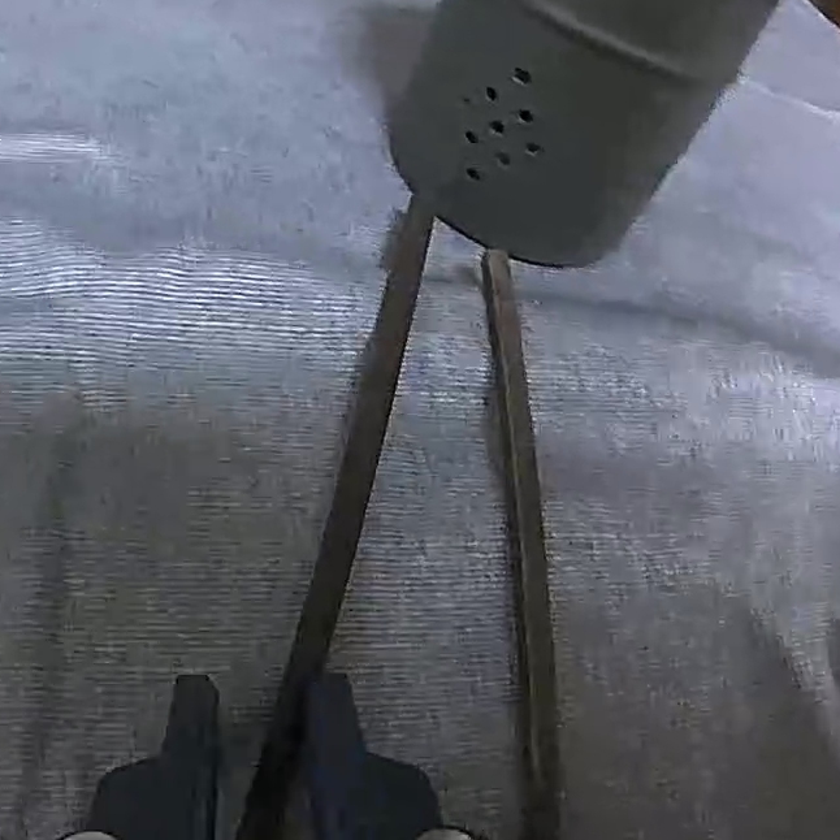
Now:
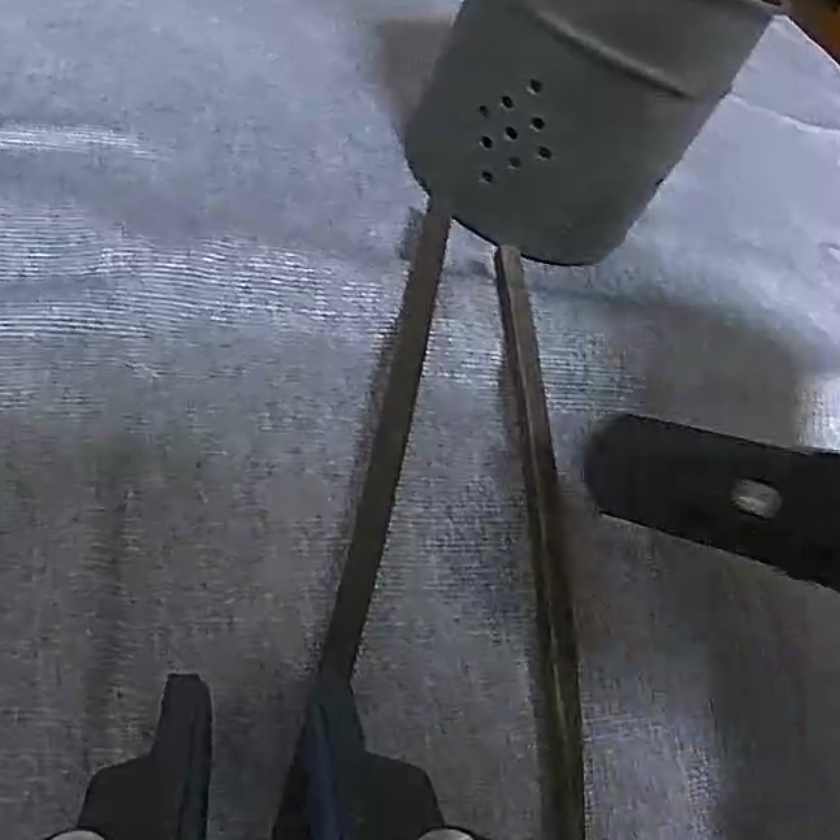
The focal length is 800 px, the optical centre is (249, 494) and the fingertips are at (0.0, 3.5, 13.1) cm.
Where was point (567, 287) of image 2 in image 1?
[563, 292]
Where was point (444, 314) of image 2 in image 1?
[422, 327]
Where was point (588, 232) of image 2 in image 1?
[584, 230]
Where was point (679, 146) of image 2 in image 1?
[683, 135]
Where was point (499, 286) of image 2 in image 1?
[486, 294]
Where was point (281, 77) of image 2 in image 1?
[258, 72]
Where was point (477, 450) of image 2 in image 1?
[456, 478]
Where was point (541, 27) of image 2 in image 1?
[527, 11]
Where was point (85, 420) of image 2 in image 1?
[28, 455]
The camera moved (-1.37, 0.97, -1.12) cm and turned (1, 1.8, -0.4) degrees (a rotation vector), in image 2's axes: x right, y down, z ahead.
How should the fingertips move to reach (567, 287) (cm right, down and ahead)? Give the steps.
Same point in image 1: (563, 292)
Lens distortion: too large to triangulate
Depth by eye ~ 21.2 cm
Right of the camera ~ 9.2 cm
Down from the camera ~ -6.0 cm
From the fingertips = (right, down, depth) - fingertips = (9.2, -6.0, 21.2) - (0.0, 3.5, 13.1) = (9.2, -9.5, 8.1) cm
If I closed now, would that point be between the fingertips? no
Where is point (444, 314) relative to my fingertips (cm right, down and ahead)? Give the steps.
Same point in image 1: (422, 327)
Lens distortion: small
Without the rotation = (422, 327) rotated by (-1, -1.8, 0.4) degrees = (396, 344)
Disparity in x = 396 - 444 = -48 px
Pixels from centre = 396 - 249 = 147 px
Depth = (focal length * move right - pixels from centre * move ahead) / disparity = (800 * (-1.37) - 147 * (-1.12)) / (-48) = (-1096 - (-164.64)) / (-48) = -931.36 / (-48) = 19.4 cm
Right of the camera ~ 4.9 cm
Down from the camera ~ -4.6 cm
From the fingertips = (right, down, depth) - fingertips = (4.9, -4.6, 19.4) - (0.0, 3.5, 13.1) = (4.9, -8.1, 6.3) cm
If I closed now, would that point be between the fingertips? no
